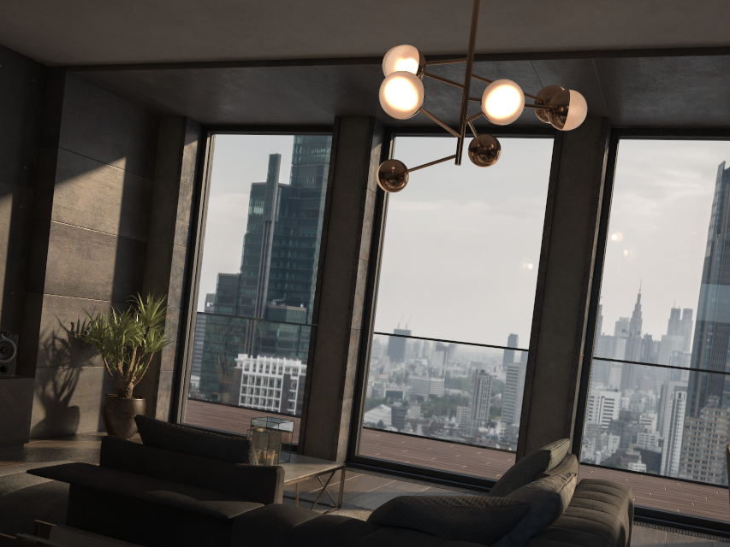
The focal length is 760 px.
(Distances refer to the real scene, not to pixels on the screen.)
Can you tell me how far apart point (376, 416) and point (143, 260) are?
107 inches

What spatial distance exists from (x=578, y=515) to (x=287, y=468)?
2134 mm

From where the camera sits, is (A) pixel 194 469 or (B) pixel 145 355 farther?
(B) pixel 145 355

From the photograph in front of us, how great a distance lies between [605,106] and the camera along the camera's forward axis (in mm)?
5575

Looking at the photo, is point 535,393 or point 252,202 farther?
point 252,202

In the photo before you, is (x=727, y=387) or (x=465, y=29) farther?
(x=727, y=387)

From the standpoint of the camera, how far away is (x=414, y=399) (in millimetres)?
6442

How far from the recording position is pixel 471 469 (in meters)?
6.18

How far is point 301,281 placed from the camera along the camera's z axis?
23.0 ft

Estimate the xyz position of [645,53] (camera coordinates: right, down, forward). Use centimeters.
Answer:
(167, -130, 462)

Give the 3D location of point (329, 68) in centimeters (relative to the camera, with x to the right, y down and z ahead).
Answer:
(-25, -143, 552)

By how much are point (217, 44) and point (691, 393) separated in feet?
14.0

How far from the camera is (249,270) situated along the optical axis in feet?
23.7

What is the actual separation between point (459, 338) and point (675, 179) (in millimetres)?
2081

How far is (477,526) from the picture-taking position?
93.3 inches

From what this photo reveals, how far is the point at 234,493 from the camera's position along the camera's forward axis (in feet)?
8.46

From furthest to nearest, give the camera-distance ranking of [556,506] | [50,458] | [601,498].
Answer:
[50,458]
[601,498]
[556,506]

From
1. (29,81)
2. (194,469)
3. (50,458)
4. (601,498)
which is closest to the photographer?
(194,469)

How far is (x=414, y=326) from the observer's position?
6520 millimetres

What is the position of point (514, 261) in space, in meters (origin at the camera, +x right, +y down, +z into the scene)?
(1.24, -0.09, 6.25)

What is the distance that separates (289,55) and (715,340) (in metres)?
3.74

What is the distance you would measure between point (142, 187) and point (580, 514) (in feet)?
18.4

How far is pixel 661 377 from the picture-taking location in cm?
570
